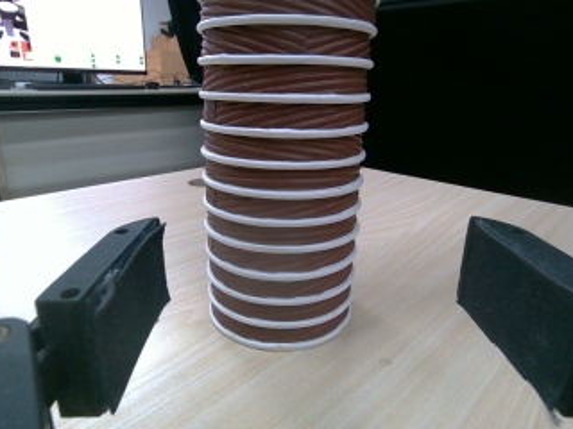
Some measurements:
What depth would a depth sensor at the camera report for point column 158, row 79? Reply in plain English.
Relative to the camera, point column 158, row 79 sits at a depth of 1931mm.
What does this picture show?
It shows a brown cylinder with white rings standing on a light wooden table between the black jaws of a gripper.
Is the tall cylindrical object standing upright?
Yes, it is upright.
Work out how far the monitor located at column 63, row 31 is from point column 49, row 124. Reply in plain English.
The real-world distance between the monitor located at column 63, row 31 and point column 49, row 124 is approximately 476mm.
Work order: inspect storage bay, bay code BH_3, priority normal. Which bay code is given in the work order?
The bay code is BH_3.
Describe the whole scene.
A brown cylindrical object ringed with white bands stands upright on a light wood-grain table, between two black gripper jaws. Behind it, a lit screen sits on a surface at the left, and a large black area fills the right side of the background.
